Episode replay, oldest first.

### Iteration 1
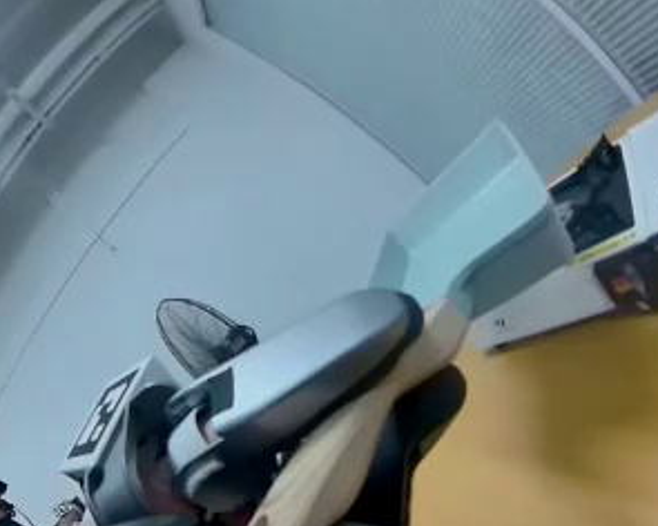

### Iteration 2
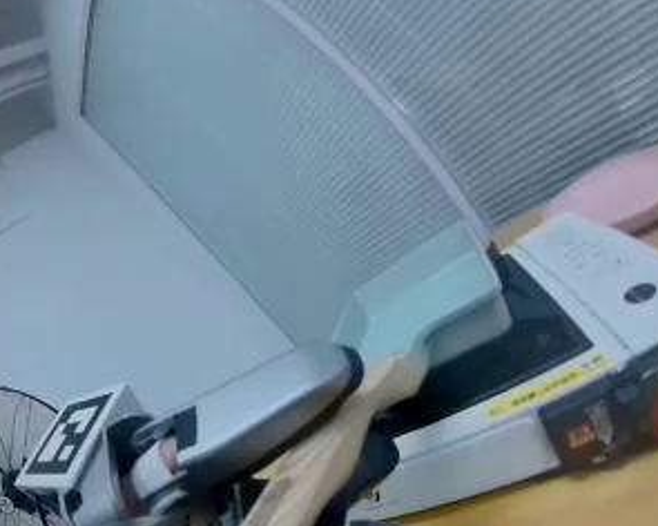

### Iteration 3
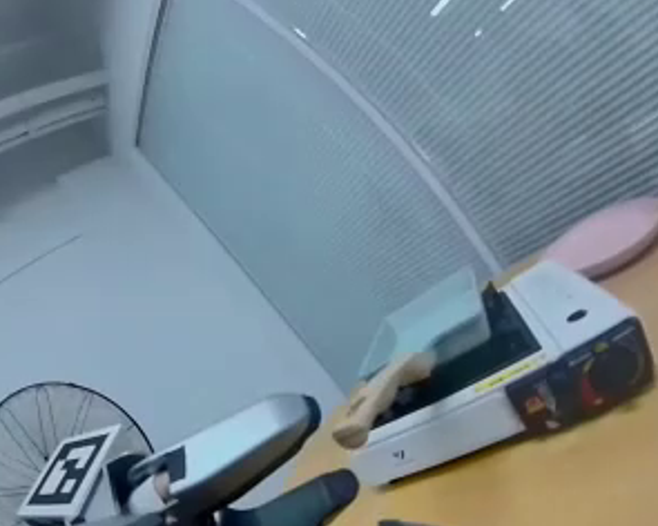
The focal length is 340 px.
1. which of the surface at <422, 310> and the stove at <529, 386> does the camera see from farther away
the surface at <422, 310>
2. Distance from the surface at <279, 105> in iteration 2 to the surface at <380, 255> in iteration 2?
~1.9 ft
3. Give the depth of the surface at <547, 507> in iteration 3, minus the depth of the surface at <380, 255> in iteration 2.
-3.1 ft
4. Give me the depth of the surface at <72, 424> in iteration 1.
~5.0 ft
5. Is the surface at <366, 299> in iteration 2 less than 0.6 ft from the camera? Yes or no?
no
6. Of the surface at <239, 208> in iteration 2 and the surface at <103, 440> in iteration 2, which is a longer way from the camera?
the surface at <239, 208> in iteration 2
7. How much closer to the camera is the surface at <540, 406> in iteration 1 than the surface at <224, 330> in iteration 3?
4.4 ft
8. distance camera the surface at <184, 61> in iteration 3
~4.4 ft
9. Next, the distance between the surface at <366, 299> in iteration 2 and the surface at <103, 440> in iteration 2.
~1.1 ft
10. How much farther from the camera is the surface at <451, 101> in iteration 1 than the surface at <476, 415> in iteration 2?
3.5 ft
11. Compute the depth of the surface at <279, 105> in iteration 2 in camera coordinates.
~3.4 ft
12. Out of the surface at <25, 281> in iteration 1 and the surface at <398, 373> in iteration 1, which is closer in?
the surface at <398, 373> in iteration 1
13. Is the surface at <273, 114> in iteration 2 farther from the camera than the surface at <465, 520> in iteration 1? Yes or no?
yes
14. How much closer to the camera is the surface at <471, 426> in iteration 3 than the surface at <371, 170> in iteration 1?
4.9 ft
